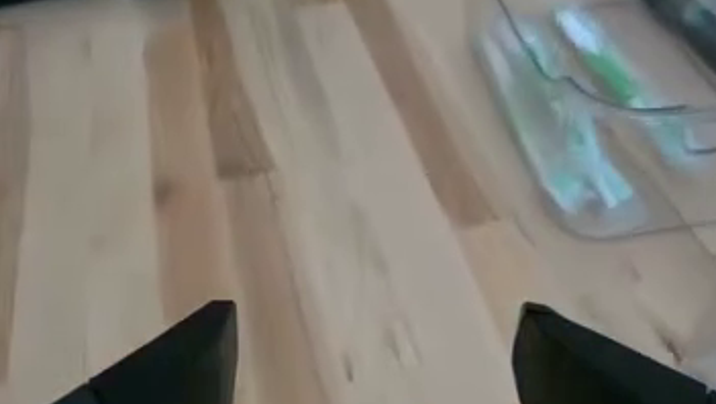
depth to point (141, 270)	15.2 inches
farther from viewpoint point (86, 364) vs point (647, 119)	point (647, 119)
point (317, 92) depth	19.4 inches
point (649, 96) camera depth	18.3 inches
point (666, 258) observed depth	14.9 inches
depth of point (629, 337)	13.6 inches
